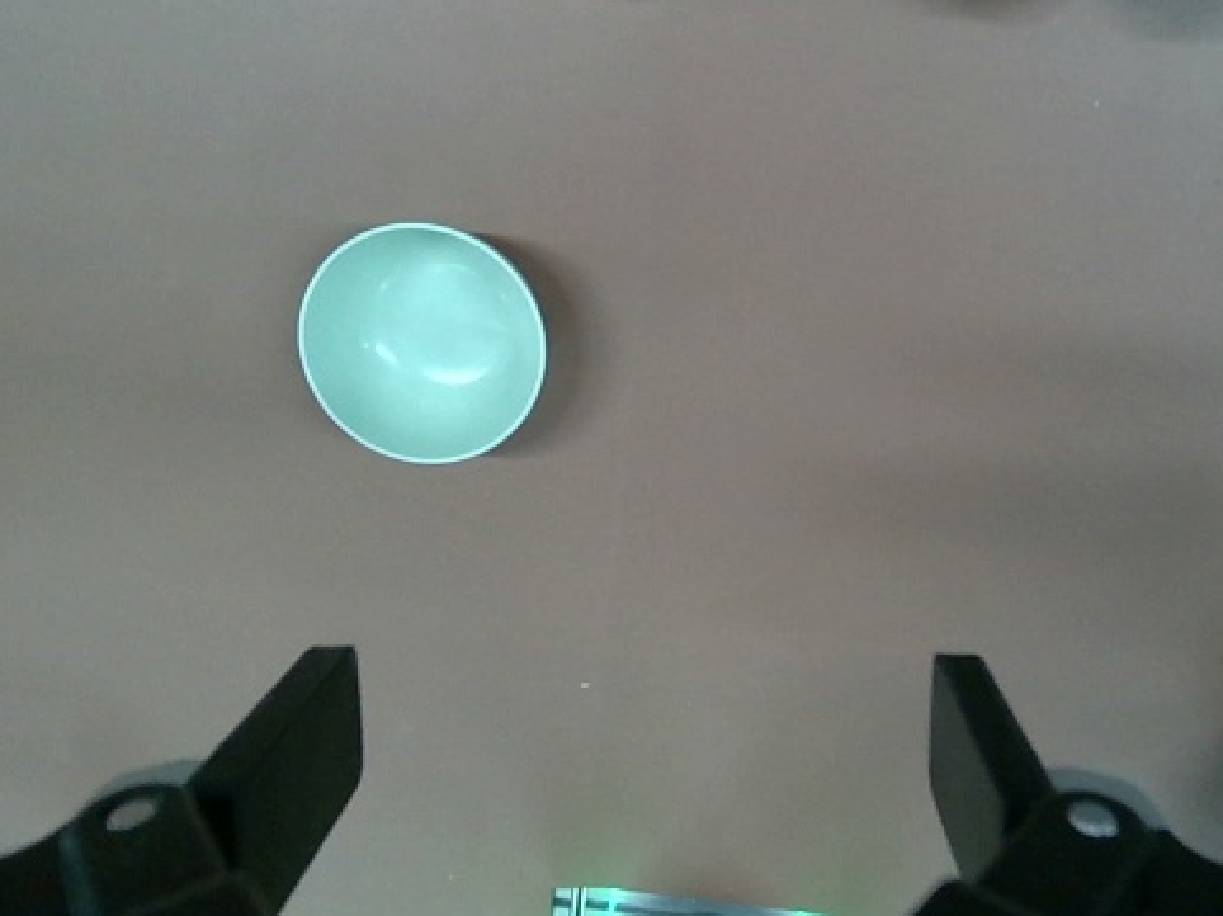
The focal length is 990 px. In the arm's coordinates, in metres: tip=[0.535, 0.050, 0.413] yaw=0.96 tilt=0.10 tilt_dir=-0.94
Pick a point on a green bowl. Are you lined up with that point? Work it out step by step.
Green bowl: pixel (422, 328)
Where the gripper would land: (717, 270)
Offset right in the picture ~ -0.173 m
Offset up in the picture ~ -0.033 m
Picture right, in the arm's axes = (cos(yaw), sin(yaw)) = (cos(0.96), sin(0.96)) = (0.574, 0.819)
Picture up, in the arm's axes = (-sin(yaw), cos(yaw)) = (-0.819, 0.574)
Move = offset right * picture right + offset up * picture up = -0.173 * (0.574, 0.819) + (-0.033) * (-0.819, 0.574) = (-0.072, -0.161) m
Goal = tip + move = (0.535, 0.050) + (-0.072, -0.161) = (0.463, -0.111) m
Length of the move = sqrt((-0.072)**2 + (-0.161)**2) = 0.176 m
Lined up (within 0.02 m)? 0.176 >= 0.02, so no
